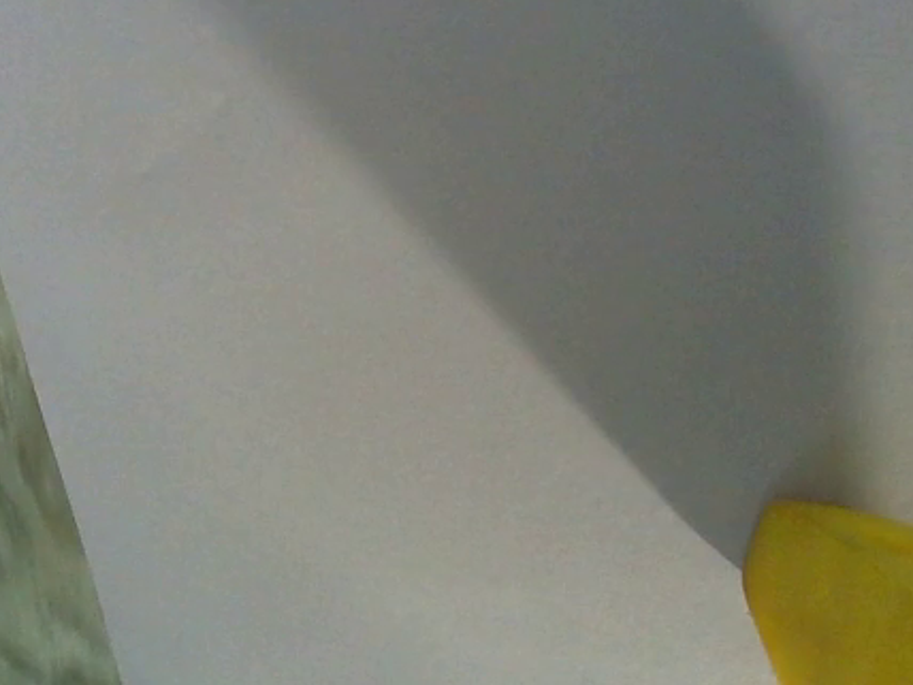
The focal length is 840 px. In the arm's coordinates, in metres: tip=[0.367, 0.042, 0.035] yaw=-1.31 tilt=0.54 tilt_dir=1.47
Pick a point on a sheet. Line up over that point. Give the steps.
Sheet: pixel (414, 255)
Going straight down, the gripper lands at: (440, 460)
Error right in the picture ≈ -0.004 m
Error up in the picture ≈ 0.029 m
Picture right, in the arm's axes = (cos(yaw), sin(yaw)) = (cos(-1.31), sin(-1.31)) = (0.258, -0.966)
Picture up, in the arm's axes = (-sin(yaw), cos(yaw)) = (0.966, 0.258)
Move = error right × picture right + error up × picture up = -0.004 × (0.258, -0.966) + 0.029 × (0.966, 0.258) = (0.027, 0.011) m
Goal = tip + move = (0.367, 0.042) + (0.027, 0.011) = (0.394, 0.053) m
Distance to move = √(0.027² + 0.011²) = 0.029 m
Lined up already (within 0.02 m)? 0.029 ≥ 0.02, so no
